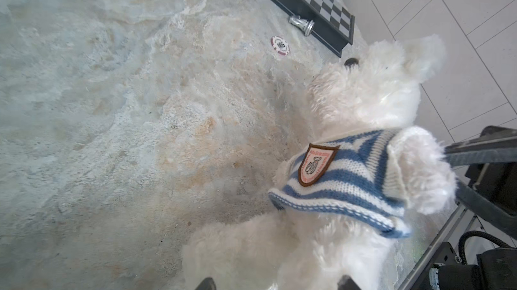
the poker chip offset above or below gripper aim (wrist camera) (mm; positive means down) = -100
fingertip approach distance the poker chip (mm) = 406
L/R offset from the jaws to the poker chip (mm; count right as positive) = 12
